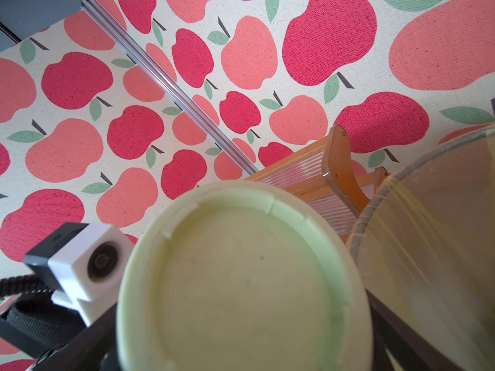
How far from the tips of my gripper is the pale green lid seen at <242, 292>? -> ~26 mm
